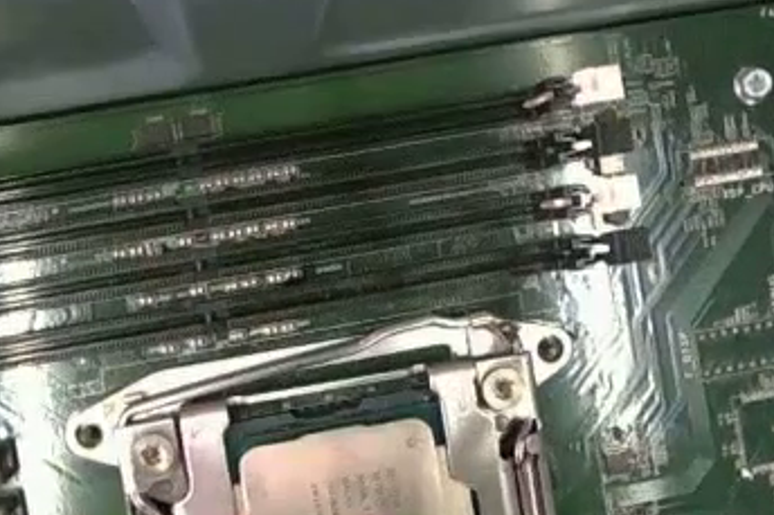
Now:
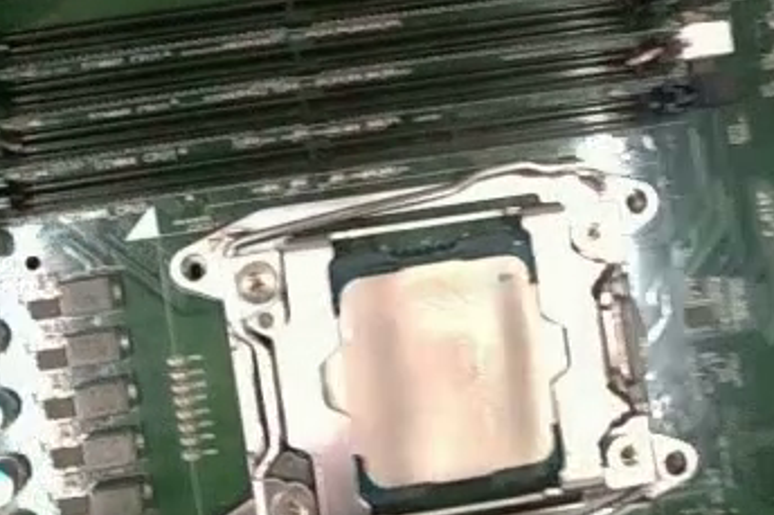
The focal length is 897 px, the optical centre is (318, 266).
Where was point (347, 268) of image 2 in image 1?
[246, 434]
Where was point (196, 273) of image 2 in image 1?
[92, 439]
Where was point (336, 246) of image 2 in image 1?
[234, 411]
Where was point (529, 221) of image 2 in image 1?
[437, 378]
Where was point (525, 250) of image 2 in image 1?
[433, 409]
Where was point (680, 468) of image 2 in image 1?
out of view
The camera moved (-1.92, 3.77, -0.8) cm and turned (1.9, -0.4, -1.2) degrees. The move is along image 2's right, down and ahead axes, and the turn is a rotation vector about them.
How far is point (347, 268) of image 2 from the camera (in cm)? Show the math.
Same point in image 1: (246, 434)
Lens distortion: small
With the camera's turn undone = (246, 434) rotated by (-1.9, 0.4, 1.2) degrees = (248, 463)
Shift in y = 463 - 268 = 195 px
Pixels from centre = 463 - 266 = 197 px
Depth = (focal length · move down - pixels from centre · move ahead) / shift = (897 · 3.77 - 197 · (-0.8)) / 195 = (3381.69 - (-157.6)) / 195 = 3539.29 / 195 = 18.2 cm
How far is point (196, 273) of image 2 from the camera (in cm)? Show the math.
Same point in image 1: (92, 439)
Lens distortion: small
With the camera's turn undone = (92, 439) rotated by (-1.9, 0.4, 1.2) degrees = (93, 465)
Shift in y = 465 - 273 = 192 px
Pixels from centre = 465 - 266 = 199 px
Depth = (focal length · move down - pixels from centre · move ahead) / shift = (897 · 3.77 - 199 · (-0.8)) / 192 = (3381.69 - (-159.2)) / 192 = 3540.89 / 192 = 18.4 cm
